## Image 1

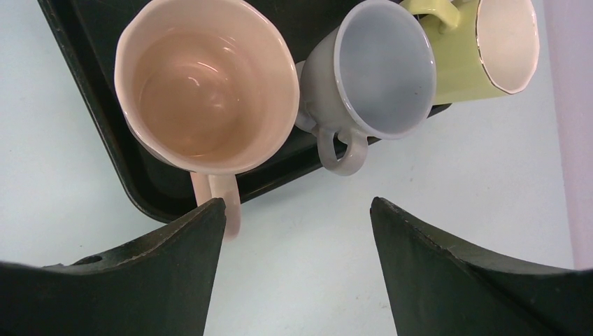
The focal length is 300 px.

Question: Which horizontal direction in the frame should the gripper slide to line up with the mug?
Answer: left

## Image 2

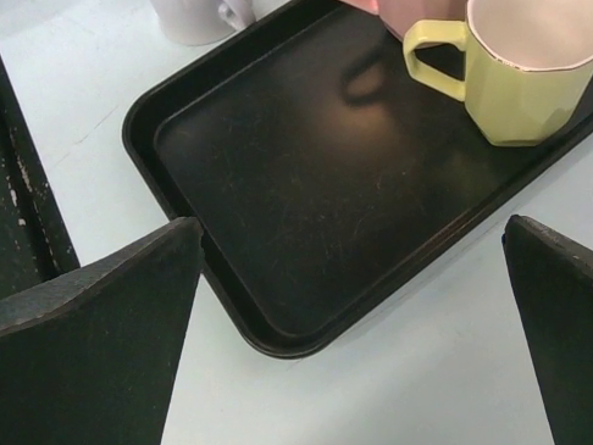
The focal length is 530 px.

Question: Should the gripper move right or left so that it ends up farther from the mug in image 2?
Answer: left

